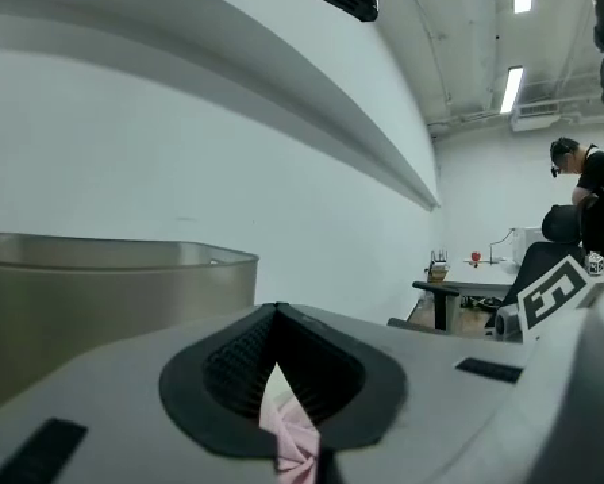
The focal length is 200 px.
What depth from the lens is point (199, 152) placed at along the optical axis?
1.241ft

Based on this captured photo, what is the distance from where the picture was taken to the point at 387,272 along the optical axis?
143.2 centimetres

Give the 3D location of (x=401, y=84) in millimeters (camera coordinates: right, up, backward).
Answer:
(1011, 1435, -1523)

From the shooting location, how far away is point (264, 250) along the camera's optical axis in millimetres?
547

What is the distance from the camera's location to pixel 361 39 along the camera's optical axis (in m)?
0.78

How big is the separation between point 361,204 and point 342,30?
0.83m

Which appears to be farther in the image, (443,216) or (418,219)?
(443,216)

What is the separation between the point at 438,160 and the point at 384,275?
3.61 meters

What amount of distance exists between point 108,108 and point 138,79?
0.09 metres

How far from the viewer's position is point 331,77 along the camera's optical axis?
49.3 centimetres

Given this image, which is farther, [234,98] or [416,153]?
[416,153]

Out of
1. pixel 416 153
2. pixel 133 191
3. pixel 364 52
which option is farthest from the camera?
pixel 416 153

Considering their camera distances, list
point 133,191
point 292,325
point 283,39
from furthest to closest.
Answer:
1. point 283,39
2. point 133,191
3. point 292,325

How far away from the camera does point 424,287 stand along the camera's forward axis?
100.2 cm

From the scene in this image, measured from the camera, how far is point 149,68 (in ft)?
0.83

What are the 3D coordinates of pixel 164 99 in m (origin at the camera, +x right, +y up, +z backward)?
(-0.281, 0.291, -0.297)

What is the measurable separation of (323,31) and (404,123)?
110.9 centimetres

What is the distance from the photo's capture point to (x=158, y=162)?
0.31 m

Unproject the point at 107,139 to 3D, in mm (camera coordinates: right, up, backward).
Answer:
(-341, 170, -232)

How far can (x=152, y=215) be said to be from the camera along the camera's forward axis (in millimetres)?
318

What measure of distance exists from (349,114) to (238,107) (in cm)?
46.0

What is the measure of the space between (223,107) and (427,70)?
2.96 metres
